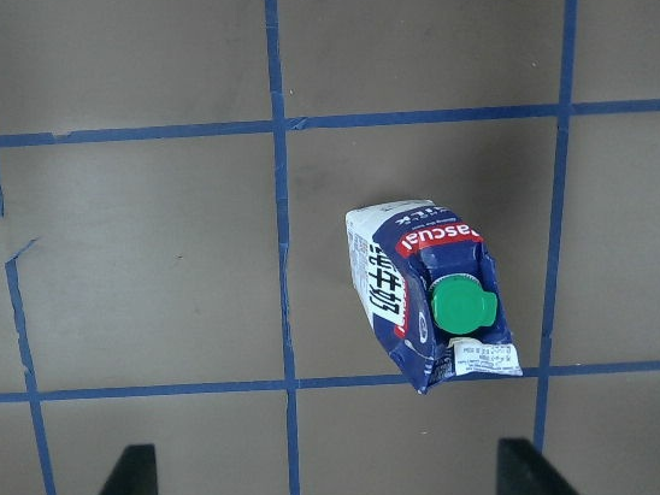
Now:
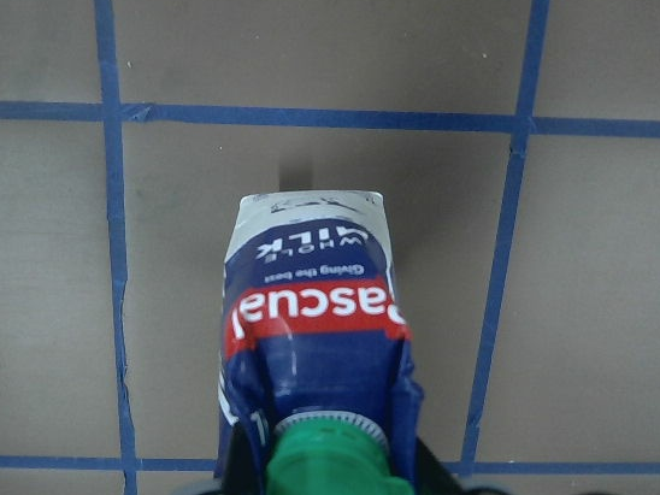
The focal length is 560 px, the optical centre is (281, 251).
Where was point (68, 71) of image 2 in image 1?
[249, 100]
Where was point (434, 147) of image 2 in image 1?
[503, 130]
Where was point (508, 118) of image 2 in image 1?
[554, 106]
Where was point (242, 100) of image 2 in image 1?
[368, 109]
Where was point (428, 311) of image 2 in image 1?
[506, 250]
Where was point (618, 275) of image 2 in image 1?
[645, 213]
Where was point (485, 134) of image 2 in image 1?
[539, 118]
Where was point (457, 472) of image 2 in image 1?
[537, 375]
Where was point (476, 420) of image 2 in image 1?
[548, 333]
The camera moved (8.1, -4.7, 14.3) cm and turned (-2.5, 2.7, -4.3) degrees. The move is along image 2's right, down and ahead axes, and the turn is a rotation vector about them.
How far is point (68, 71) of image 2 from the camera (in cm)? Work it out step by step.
Match in image 1: (249, 100)
Lens distortion: small
Without the rotation = (249, 100) rotated by (2.5, -2.7, 4.3) degrees = (234, 70)
Shift in x = 234 - 68 = 166 px
Pixels from centre = 234 - 281 = -47 px
Depth = (focal length · move right - pixels from centre · move ahead) / shift = (560 · 8.1 - (-47) · 14.3) / 166 = (4536 - (-672.1)) / 166 = 5208.1 / 166 = 31.4 cm
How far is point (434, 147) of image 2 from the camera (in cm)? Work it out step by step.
Match in image 1: (503, 130)
Lens distortion: small
Without the rotation = (503, 130) rotated by (2.5, -2.7, 4.3) degrees = (484, 123)
Shift in x = 484 - 434 = 50 px
Pixels from centre = 484 - 281 = 203 px
Depth = (focal length · move right - pixels from centre · move ahead) / shift = (560 · 8.1 - 203 · 14.3) / 50 = (4536 - 2902.9) / 50 = 1633.1 / 50 = 32.7 cm
